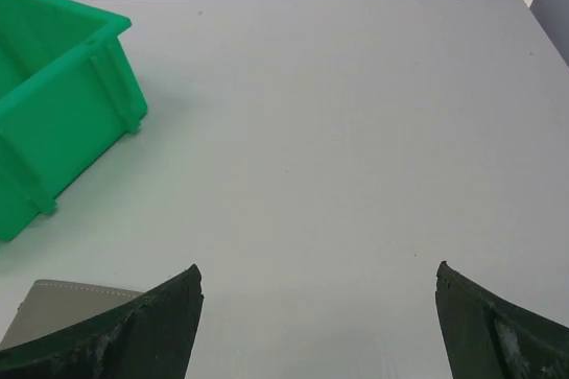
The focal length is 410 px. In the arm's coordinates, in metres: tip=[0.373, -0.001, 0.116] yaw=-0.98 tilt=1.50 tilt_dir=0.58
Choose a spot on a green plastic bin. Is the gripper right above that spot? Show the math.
Green plastic bin: at (70, 96)
Spot straight below the gripper: (317, 369)
Error right in the image ≈ -0.163 m
Error up in the image ≈ 0.154 m
Image right, in the arm's axes = (cos(yaw), sin(yaw)) = (cos(-0.98), sin(-0.98)) = (0.557, -0.830)
Image up, in the arm's axes = (-sin(yaw), cos(yaw)) = (0.830, 0.557)
Move = error right × image right + error up × image up = -0.163 × (0.557, -0.830) + 0.154 × (0.830, 0.557) = (0.037, 0.221) m
New position = tip + move = (0.373, -0.001) + (0.037, 0.221) = (0.410, 0.220) m
Length of the move = √(0.037² + 0.221²) = 0.224 m
Lined up (within 0.02 m)? 0.224 ≥ 0.02, so no
